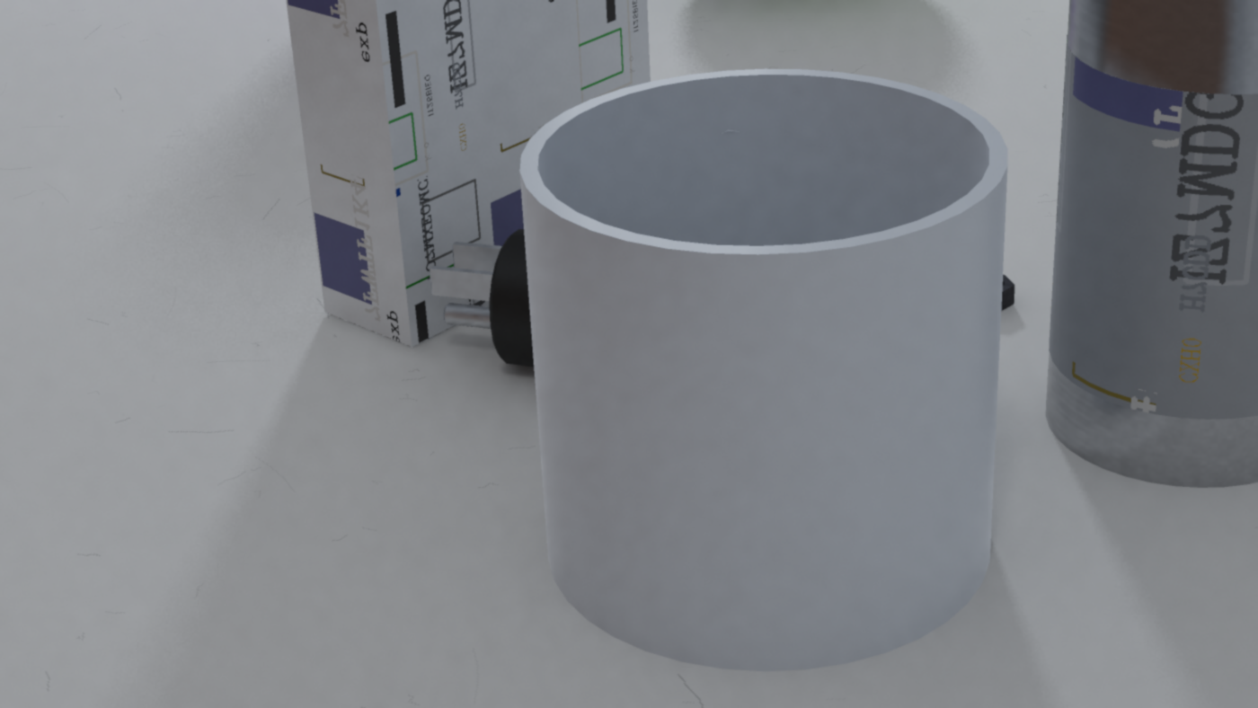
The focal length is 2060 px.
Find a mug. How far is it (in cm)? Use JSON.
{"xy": [770, 374], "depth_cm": 32.0}
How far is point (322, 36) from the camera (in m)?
0.436
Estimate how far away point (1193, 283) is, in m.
0.372
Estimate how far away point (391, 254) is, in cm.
44.8
